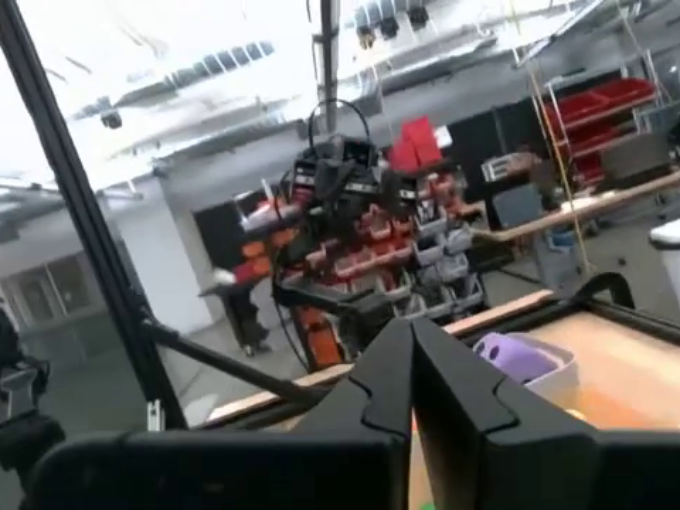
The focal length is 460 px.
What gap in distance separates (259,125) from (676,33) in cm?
415.0

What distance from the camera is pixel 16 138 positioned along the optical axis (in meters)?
3.86

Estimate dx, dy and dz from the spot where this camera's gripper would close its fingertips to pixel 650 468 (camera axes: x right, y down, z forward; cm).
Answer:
(0.8, -0.3, -7.5)

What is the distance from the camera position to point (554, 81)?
174.64 inches

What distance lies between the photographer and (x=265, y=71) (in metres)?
4.18

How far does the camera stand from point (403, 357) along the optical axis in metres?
0.08

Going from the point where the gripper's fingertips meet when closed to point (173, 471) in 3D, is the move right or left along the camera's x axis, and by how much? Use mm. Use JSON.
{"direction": "left", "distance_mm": 29}

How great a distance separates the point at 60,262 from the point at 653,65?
233.04 inches

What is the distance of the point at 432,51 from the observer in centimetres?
447.0

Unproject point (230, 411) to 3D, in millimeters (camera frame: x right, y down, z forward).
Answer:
(-207, 296, 871)

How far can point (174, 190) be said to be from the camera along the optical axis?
4.61 metres

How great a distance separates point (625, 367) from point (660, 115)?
466.6 cm

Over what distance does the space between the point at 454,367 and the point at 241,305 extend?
4.04 m

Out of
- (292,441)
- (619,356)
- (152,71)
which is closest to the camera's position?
(292,441)

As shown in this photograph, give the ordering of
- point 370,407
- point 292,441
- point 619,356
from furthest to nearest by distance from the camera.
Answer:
1. point 619,356
2. point 370,407
3. point 292,441

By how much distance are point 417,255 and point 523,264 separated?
1919 millimetres

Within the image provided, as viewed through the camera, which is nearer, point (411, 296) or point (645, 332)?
point (645, 332)

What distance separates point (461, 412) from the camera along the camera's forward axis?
0.06 meters

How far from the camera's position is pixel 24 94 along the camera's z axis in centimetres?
71.9

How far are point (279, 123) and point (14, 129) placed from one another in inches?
86.04

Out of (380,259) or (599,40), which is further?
(599,40)

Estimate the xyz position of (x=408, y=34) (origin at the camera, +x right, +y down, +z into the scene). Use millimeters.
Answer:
(671, -2148, 4438)

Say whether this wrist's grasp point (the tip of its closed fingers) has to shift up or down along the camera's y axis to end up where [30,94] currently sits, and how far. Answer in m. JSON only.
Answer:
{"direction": "up", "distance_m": 0.265}

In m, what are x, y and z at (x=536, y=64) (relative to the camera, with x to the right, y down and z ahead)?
(1.947, -1.890, 4.445)

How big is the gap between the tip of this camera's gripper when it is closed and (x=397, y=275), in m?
2.33

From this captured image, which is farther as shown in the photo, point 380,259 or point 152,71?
point 152,71

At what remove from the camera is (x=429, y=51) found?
176.14 inches
